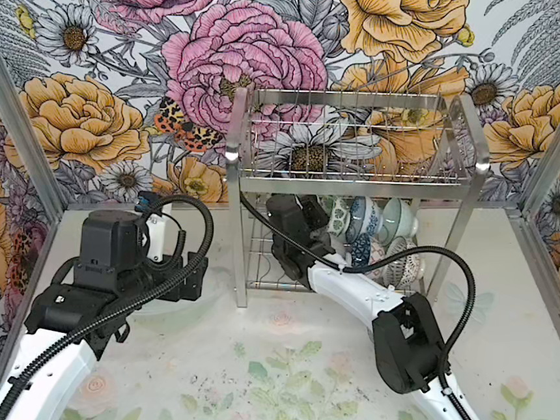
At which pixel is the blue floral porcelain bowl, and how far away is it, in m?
(373, 212), 1.053 m
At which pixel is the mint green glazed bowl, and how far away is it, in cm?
(398, 219), 105.1 cm
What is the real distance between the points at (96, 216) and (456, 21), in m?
0.762
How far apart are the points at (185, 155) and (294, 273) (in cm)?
45.3
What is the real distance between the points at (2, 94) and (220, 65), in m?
0.437
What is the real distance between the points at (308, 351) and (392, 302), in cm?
29.6
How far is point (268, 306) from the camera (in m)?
1.046
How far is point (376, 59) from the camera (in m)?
0.985
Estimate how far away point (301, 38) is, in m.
0.946
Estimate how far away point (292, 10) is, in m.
0.907
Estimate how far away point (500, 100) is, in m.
1.054
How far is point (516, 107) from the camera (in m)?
1.072
